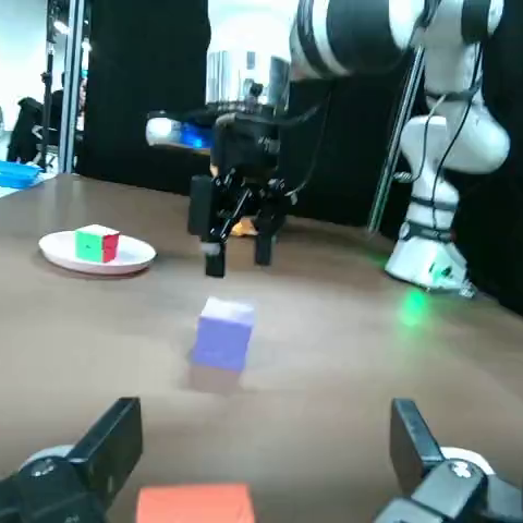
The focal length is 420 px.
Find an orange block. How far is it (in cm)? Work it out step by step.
Pixel: (196, 507)
Opposite edges: (136, 503), (253, 503)
Size in the image = 253 − 136 = 117 px
True size ≈ 6.4 cm
Distance from the camera = focal length × true size / size in the image = 420 × 6.4 / 117 = 23.0 cm
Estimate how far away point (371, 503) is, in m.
0.341
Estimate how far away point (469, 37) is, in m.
0.816
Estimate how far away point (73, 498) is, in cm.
7.9
